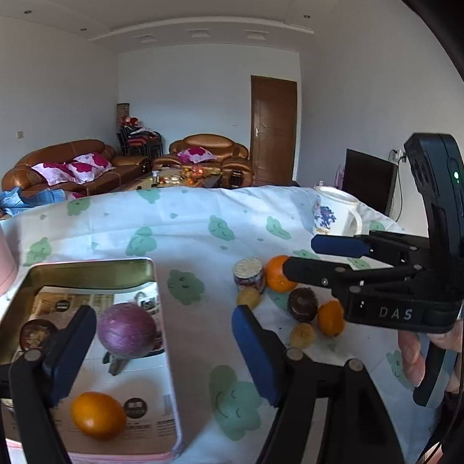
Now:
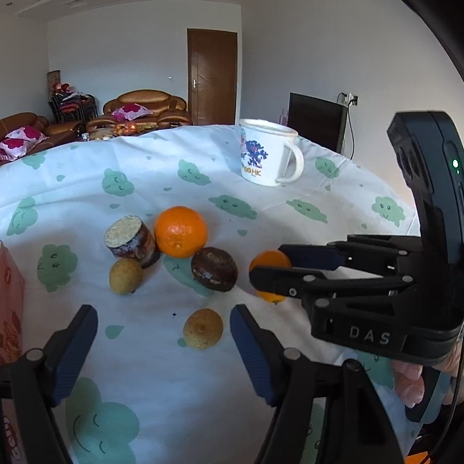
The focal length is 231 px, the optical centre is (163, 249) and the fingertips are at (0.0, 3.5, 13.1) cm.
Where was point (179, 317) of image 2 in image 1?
[283, 330]
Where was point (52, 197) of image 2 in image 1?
[167, 231]
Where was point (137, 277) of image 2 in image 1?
[257, 300]
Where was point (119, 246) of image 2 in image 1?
[247, 277]
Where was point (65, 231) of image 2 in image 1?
[186, 261]
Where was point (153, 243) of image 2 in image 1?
[265, 279]
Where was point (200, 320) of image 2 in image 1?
[303, 329]
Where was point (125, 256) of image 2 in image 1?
[249, 285]
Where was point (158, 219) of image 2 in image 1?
[269, 262]
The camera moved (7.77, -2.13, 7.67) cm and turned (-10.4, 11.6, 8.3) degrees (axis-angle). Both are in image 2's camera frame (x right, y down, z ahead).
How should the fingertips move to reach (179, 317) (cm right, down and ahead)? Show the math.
In image 1: (283, 330)
Lens distortion: too large to triangulate
Depth ≈ 16.3 cm
Right of the camera ≈ 1.2 cm
Down from the camera ≈ 5.0 cm
Offset = (right, down, depth) − fingertips = (1.2, 5.0, 16.3) − (0.0, 3.5, 13.1) = (1.2, 1.5, 3.2) cm
Between the fingers? no
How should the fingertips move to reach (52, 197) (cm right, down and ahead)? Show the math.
In image 1: (167, 231)
Lens distortion: too large to triangulate
Depth ≈ 29.2 cm
Right of the camera ≈ -15.7 cm
Down from the camera ≈ -7.3 cm
Offset = (right, down, depth) − fingertips = (-15.7, -7.3, 29.2) − (0.0, 3.5, 13.1) = (-15.7, -10.8, 16.1) cm
Between the fingers? no
